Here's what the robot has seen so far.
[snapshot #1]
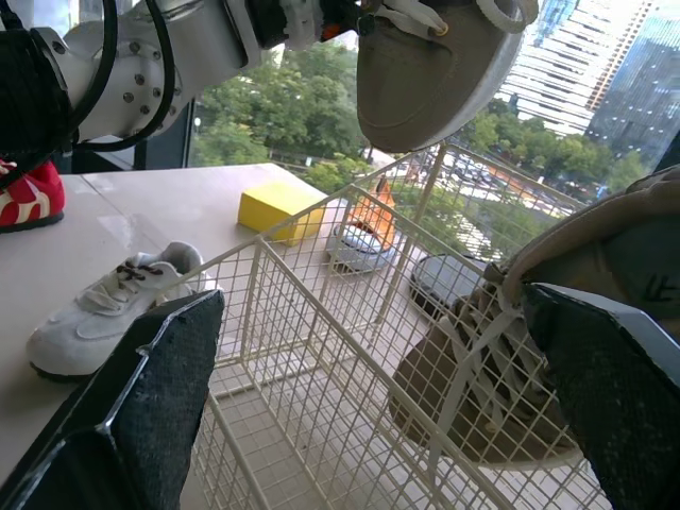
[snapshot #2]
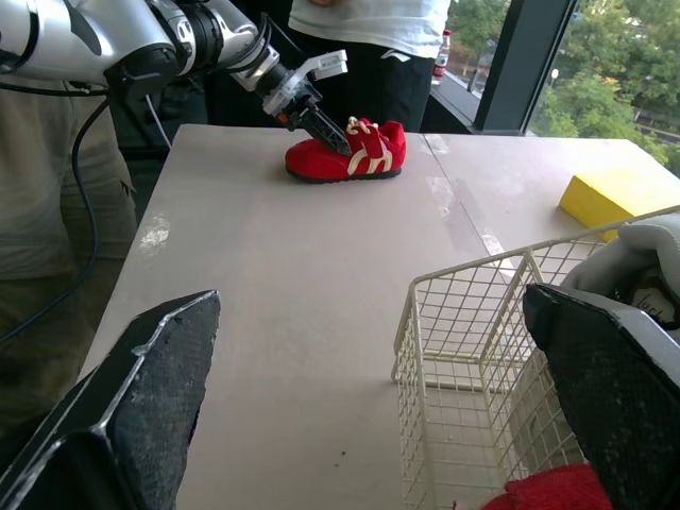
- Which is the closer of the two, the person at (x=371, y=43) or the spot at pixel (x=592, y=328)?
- the spot at pixel (x=592, y=328)
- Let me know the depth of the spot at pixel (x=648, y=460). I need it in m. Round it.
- 0.06 meters
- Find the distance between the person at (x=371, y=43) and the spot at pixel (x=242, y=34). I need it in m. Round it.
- 0.44 meters
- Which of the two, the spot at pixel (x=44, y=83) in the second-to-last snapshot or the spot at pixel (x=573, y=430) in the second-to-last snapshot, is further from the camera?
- the spot at pixel (x=44, y=83) in the second-to-last snapshot
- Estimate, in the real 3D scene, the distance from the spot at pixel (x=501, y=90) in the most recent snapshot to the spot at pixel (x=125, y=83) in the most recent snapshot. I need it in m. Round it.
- 1.02 meters
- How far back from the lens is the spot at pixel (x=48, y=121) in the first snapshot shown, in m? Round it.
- 0.21 meters
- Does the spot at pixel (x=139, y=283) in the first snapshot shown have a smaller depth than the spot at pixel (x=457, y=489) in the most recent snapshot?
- no
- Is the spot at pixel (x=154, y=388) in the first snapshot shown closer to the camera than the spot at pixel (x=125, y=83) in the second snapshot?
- yes
